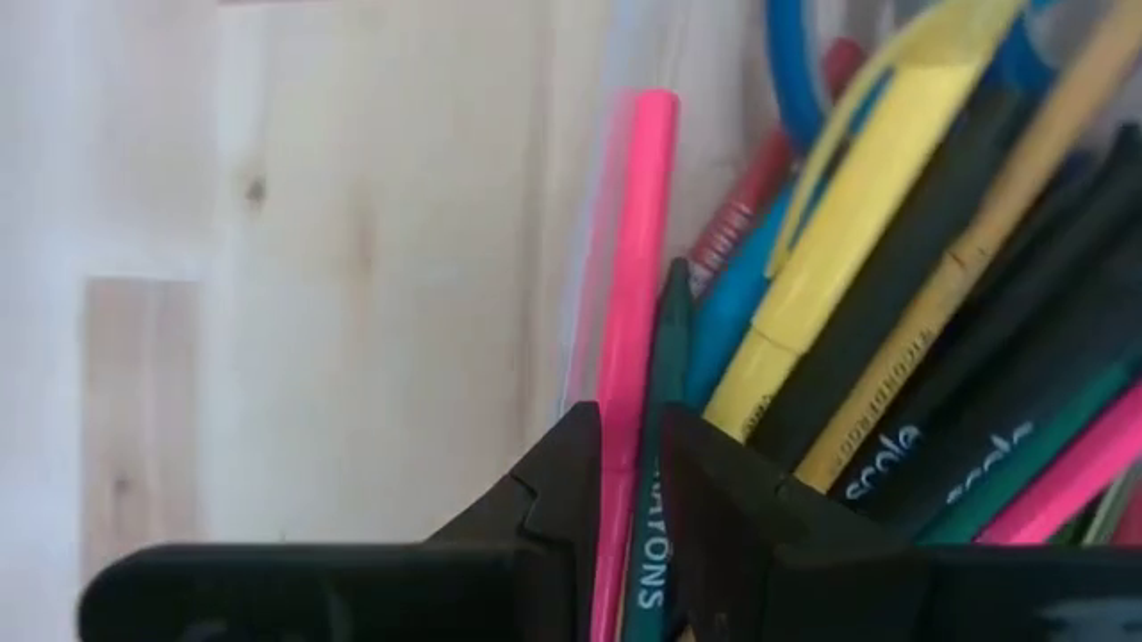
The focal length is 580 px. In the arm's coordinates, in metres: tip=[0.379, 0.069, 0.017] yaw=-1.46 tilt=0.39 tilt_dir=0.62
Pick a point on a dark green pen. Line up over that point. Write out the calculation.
Dark green pen: at (661, 482)
Where the gripper would land: (633, 419)
Error right in the image ~ 0.006 m
Error up in the image ~ -0.008 m
Image right, in the arm's axes = (cos(yaw), sin(yaw)) = (cos(-1.46), sin(-1.46)) = (0.111, -0.994)
Image up, in the arm's axes = (-sin(yaw), cos(yaw)) = (0.994, 0.111)
Move = error right * image right + error up * image up = 0.006 * (0.111, -0.994) + (-0.008) * (0.994, 0.111) = (-0.007, -0.007) m
New position = tip + move = (0.379, 0.069) + (-0.007, -0.007) = (0.372, 0.062) m
Distance to move = sqrt((-0.007)**2 + (-0.007)**2) = 0.010 m
Lined up to begin with (within 0.02 m)? 0.010 < 0.02, so yes
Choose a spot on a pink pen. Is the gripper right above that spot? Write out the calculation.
Pink pen: at (628, 268)
Where the gripper would land: (633, 419)
Error right in the image ~ -0.002 m
Error up in the image ~ 0.030 m
Image right, in the arm's axes = (cos(yaw), sin(yaw)) = (cos(-1.46), sin(-1.46)) = (0.111, -0.994)
Image up, in the arm's axes = (-sin(yaw), cos(yaw)) = (0.994, 0.111)
Move = error right * image right + error up * image up = -0.002 * (0.111, -0.994) + 0.030 * (0.994, 0.111) = (0.030, 0.005) m
New position = tip + move = (0.379, 0.069) + (0.030, 0.005) = (0.409, 0.074) m
Distance to move = sqrt(0.030**2 + 0.005**2) = 0.030 m
Lined up (within 0.02 m)? 0.030 >= 0.02, so no
